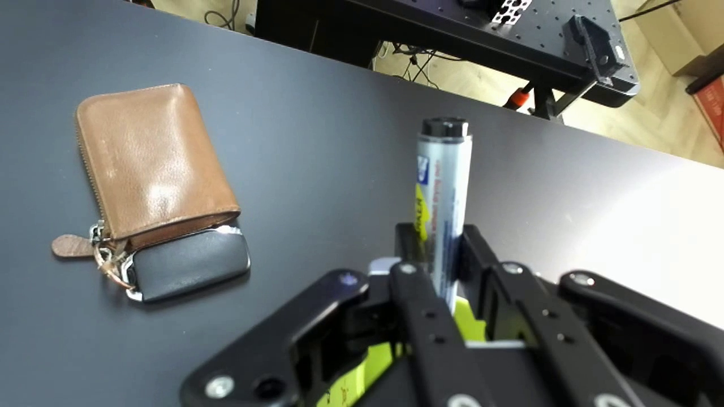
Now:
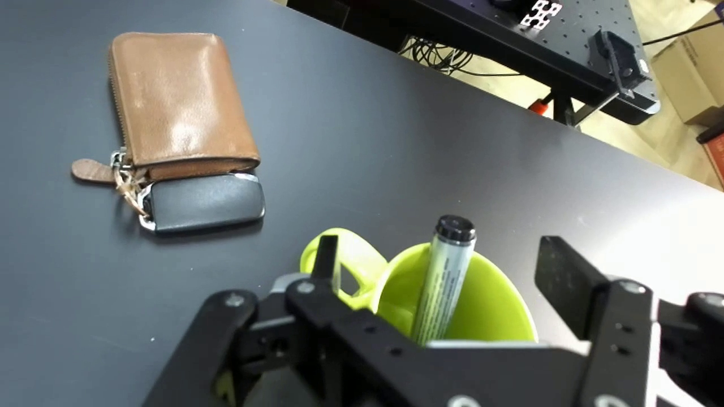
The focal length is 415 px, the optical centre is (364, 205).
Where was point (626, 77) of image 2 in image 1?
[603, 65]
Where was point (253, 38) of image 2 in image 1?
[221, 76]
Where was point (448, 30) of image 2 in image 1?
[420, 37]
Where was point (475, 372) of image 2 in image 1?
on the gripper
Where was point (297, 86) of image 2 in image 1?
[271, 121]
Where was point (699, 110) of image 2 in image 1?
[687, 60]
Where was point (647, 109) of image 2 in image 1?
[627, 92]
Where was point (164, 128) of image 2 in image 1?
[139, 195]
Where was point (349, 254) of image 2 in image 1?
hidden
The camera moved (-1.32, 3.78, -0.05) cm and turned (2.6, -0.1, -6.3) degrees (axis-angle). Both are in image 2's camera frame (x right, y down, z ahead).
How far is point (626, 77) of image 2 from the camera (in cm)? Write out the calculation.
Same point in image 1: (603, 65)
Lens distortion: small
Without the rotation = (603, 65) rotated by (-2.6, 0.1, 6.3) degrees = (614, 112)
Shift in y = 112 - 77 = 35 px
Pixels from centre = 112 - 205 = -93 px
Depth = (focal length * move down - pixels from centre * move ahead) / shift = (415 * 3.78 - (-93) * (-0.05)) / 35 = (1568.7 - 4.65) / 35 = 1564.05 / 35 = 44.7 cm
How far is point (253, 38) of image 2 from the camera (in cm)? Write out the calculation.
Same point in image 1: (221, 76)
Lens distortion: small
Without the rotation = (221, 76) rotated by (-2.6, 0.1, 6.3) degrees = (238, 82)
Shift in y = 82 - 38 = 44 px
Pixels from centre = 82 - 205 = -123 px
Depth = (focal length * move down - pixels from centre * move ahead) / shift = (415 * 3.78 - (-123) * (-0.05)) / 44 = (1568.7 - 6.15) / 44 = 1562.55 / 44 = 35.5 cm
